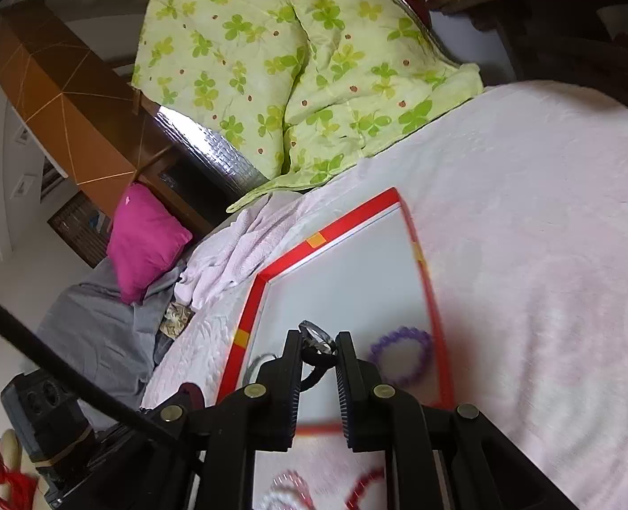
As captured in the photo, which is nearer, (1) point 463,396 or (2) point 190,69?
(1) point 463,396

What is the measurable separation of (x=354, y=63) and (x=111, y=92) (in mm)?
1081

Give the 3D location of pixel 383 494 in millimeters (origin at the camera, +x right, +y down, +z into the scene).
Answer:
(47, 163, 130)

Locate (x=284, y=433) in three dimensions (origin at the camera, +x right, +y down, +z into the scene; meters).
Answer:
(-0.009, 0.051, 0.067)

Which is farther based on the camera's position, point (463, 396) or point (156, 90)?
point (156, 90)

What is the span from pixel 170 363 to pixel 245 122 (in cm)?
76.9

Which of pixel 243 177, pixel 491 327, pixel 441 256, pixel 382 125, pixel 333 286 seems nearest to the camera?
pixel 491 327

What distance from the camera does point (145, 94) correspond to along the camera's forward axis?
80.8 centimetres

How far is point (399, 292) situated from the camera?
25.0 centimetres

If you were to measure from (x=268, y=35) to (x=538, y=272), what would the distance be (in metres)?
0.89

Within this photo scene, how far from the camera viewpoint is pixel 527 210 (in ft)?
0.67

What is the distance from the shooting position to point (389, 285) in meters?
0.27

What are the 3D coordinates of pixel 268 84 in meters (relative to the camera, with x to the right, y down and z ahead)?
(-0.137, -0.522, 0.713)

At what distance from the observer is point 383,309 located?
0.25 meters

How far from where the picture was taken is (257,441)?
0.07m

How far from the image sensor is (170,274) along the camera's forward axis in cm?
83.3

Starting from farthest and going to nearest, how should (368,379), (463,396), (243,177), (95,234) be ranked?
1. (95,234)
2. (243,177)
3. (463,396)
4. (368,379)

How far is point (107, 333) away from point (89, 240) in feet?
13.22

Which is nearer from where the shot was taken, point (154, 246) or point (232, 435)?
point (232, 435)

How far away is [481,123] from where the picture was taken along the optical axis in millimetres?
352

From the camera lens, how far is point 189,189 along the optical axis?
1.03 metres

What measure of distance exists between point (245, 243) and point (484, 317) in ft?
1.73

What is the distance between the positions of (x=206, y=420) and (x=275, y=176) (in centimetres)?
90.8
